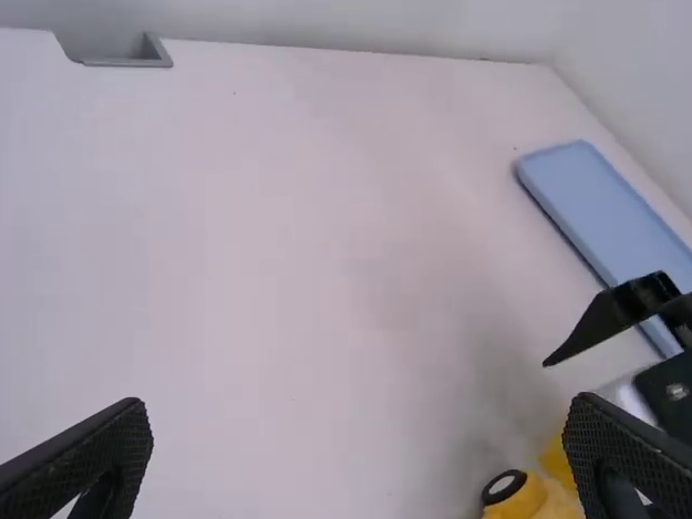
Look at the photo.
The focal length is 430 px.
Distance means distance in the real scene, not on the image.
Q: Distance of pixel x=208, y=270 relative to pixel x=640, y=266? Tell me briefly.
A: 50.3cm or so.
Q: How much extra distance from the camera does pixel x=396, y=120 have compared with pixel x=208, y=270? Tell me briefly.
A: by 18.6cm
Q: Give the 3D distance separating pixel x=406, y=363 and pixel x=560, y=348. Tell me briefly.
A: Roughly 9.6cm.
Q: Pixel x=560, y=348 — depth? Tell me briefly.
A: Somewhere near 26.4cm.
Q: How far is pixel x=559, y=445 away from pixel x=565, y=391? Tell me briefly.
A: Around 6.2cm, point to point.
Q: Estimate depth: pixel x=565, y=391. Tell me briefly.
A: I'd estimate 32.8cm.
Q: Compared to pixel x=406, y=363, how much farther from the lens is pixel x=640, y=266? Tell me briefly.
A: Around 23.5cm deeper.
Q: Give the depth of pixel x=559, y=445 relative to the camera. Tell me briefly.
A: Approximately 27.8cm.
